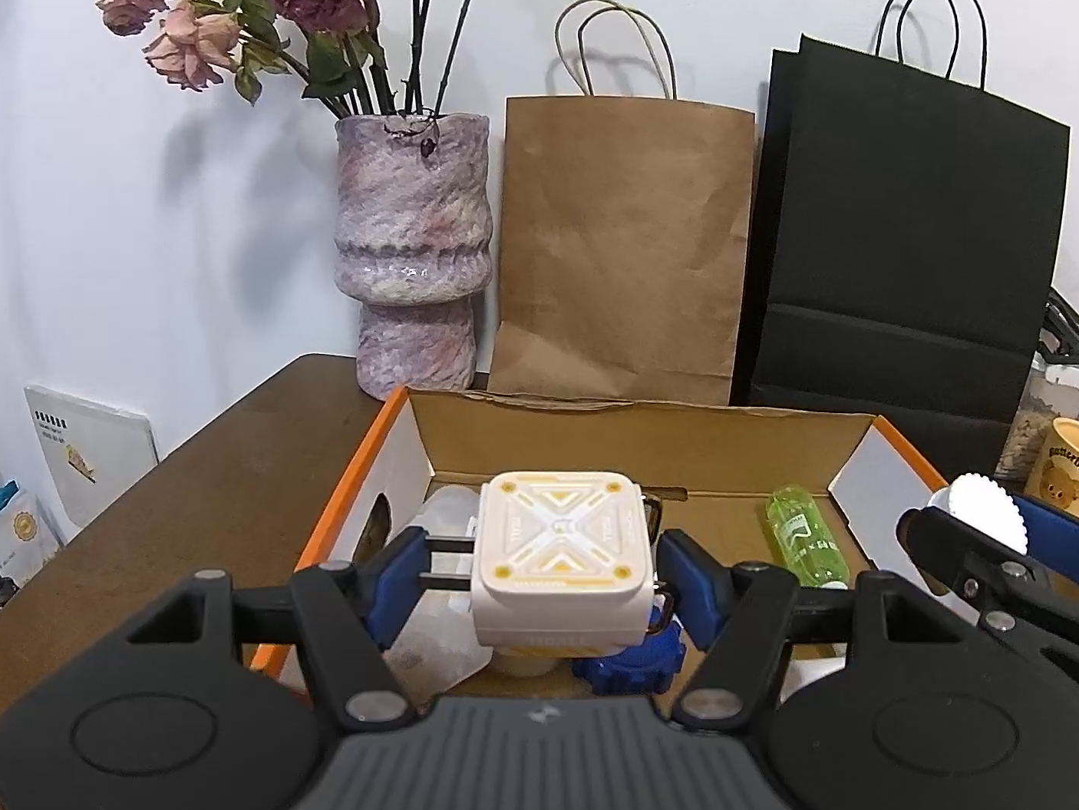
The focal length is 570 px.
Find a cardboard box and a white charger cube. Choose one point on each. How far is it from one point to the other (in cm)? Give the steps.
Cardboard box: at (714, 466), depth: about 38.0 cm
White charger cube: at (560, 583), depth: about 12.1 cm
Offset in the image plane: about 11.2 cm
Depth offset = 38.0 - 12.1 = 25.9 cm
Straight-line distance = sqrt(offset in the image plane^2 + depth offset^2) = sqrt(11.2^2 + 25.9^2) = 28.2 cm
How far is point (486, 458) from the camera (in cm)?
37.9
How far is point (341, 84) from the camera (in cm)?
37.4
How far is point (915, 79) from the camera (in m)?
0.31
